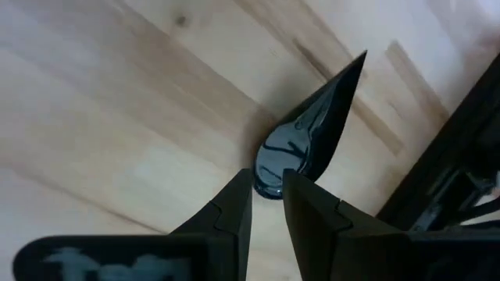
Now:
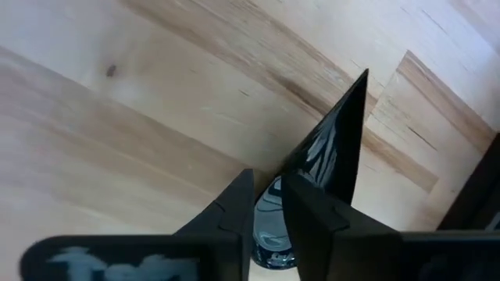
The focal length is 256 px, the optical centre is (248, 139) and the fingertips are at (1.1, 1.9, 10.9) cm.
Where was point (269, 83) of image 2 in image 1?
[290, 48]
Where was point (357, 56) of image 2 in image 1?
[358, 37]
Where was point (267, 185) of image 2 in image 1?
[273, 128]
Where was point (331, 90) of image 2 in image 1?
[335, 61]
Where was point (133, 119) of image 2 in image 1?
[190, 60]
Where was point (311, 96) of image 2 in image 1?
[319, 63]
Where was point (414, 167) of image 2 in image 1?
[387, 133]
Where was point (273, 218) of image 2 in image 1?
[275, 157]
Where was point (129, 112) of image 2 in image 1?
[188, 54]
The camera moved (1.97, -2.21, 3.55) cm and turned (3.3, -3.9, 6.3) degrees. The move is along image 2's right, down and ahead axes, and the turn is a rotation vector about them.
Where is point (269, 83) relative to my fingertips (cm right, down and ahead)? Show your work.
Match in image 1: (290, 48)
Lens distortion: small
Corrected for the turn = (290, 48) rotated by (-3.3, 3.9, -6.3) degrees = (298, 58)
Shift in x = 298 - 269 = 29 px
Pixels from centre = 298 - 248 = 50 px
Depth = (focal length * move right - pixels from centre * move ahead) / shift = (256 * 1.97 - 50 * 3.55) / 29 = (504.32 - 177.5) / 29 = 326.82 / 29 = 11.3 cm
Right of the camera = (x - centre x) * depth / focal length = (269 - 248) * 11.3 / 256 = 0.9 cm
Down from the camera = (y - centre y) * depth / focal length = (83 - 139) * 11.3 / 256 = -2.5 cm
From the fingertips = (right, down, depth) - fingertips = (0.9, -2.5, 11.3) - (1.1, 1.9, 10.9) = (-0.2, -4.4, 0.4) cm
Between the fingers? no
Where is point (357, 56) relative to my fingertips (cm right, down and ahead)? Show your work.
Match in image 1: (358, 37)
Lens distortion: small, but the parallax is too slight for a reliable depth
Estimated depth: about 11.7 cm
Right of the camera = (x - centre x) * depth / focal length = (357 - 248) * 11.7 / 256 = 5.0 cm
Down from the camera = (y - centre y) * depth / focal length = (56 - 139) * 11.7 / 256 = -3.8 cm
From the fingertips = (right, down, depth) - fingertips = (5.0, -3.8, 11.7) - (1.1, 1.9, 10.9) = (3.9, -5.7, 0.8) cm
Between the fingers? no
